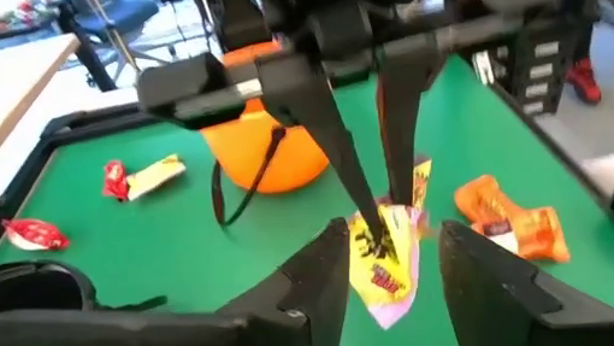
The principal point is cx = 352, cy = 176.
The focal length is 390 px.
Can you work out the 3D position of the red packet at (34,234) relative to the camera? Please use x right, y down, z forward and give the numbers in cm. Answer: -39.7, 7.2, 48.1
